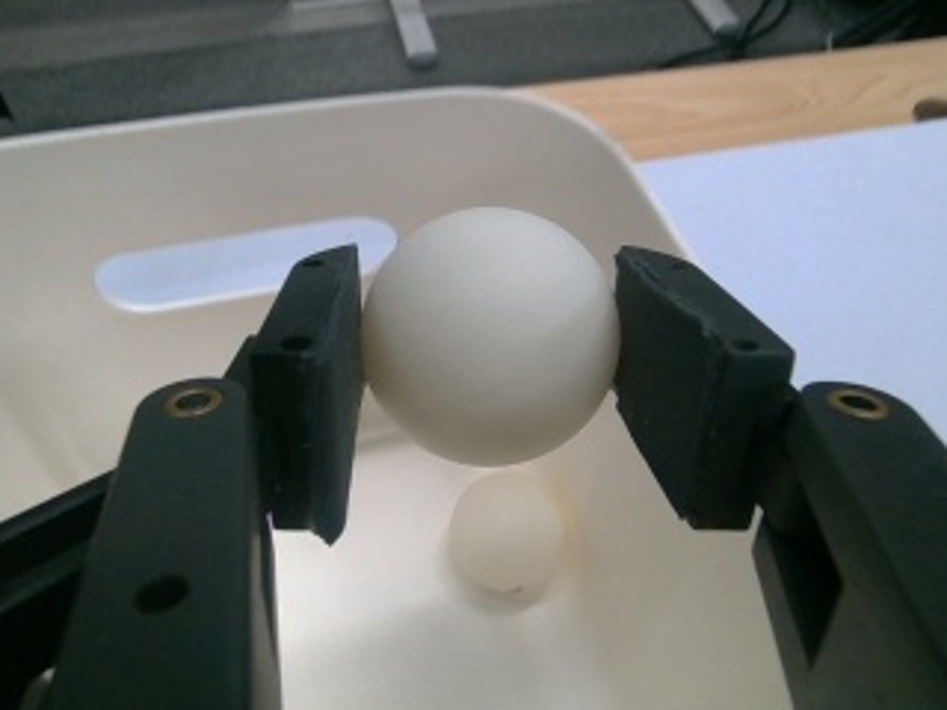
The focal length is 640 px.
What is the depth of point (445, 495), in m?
0.251
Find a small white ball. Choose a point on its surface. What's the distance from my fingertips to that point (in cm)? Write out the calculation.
Where the fingertips would meet: at (474, 326), depth ≈ 10.8 cm
Small white ball: at (504, 531), depth ≈ 23.4 cm
Ahead = object depth − fingertip depth = 23.4 − 10.8 = 12.6 cm
Right of the fingertips ≈ 1.7 cm
Down from the fingertips ≈ 6.9 cm
Distance = √(ahead² + right² + down²) = √(12.6² + 1.7² + 6.9²) = 14.5 cm
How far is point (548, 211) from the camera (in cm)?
16.5
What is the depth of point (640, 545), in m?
0.186
